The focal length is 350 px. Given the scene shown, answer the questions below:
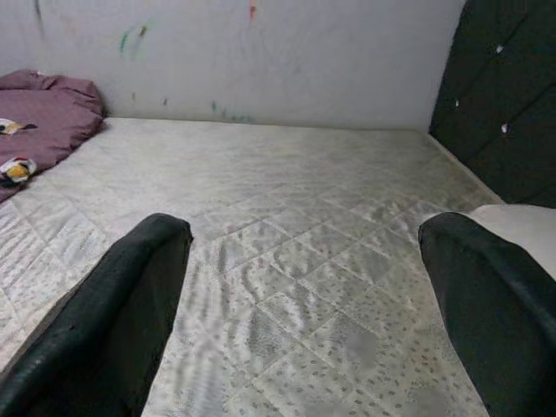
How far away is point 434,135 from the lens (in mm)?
1304

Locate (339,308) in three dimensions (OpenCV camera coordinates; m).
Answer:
(0.102, 0.173, 0.594)

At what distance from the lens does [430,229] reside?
97 millimetres

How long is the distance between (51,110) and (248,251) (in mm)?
927

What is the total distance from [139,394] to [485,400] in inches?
2.87

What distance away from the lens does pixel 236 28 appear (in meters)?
1.22

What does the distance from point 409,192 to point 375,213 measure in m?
0.16

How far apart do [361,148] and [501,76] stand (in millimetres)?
431

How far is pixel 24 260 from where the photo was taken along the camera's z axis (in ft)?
2.17

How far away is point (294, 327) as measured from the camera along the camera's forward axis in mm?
557

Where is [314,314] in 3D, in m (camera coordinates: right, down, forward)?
(0.059, 0.178, 0.580)

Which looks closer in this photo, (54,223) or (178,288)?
(178,288)

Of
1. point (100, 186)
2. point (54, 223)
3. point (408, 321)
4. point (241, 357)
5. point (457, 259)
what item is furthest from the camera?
point (100, 186)

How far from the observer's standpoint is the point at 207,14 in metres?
1.20

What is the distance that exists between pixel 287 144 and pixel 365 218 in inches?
18.25

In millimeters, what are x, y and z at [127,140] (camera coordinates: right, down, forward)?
(-496, -215, 1167)

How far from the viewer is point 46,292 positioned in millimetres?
596

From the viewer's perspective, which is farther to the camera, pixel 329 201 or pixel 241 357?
pixel 329 201

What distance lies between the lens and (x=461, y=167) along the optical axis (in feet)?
3.59

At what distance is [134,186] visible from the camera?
0.91 m

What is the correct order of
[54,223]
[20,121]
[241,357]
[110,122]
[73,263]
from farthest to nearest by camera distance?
[110,122], [20,121], [54,223], [73,263], [241,357]

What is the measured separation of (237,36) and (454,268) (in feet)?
4.30
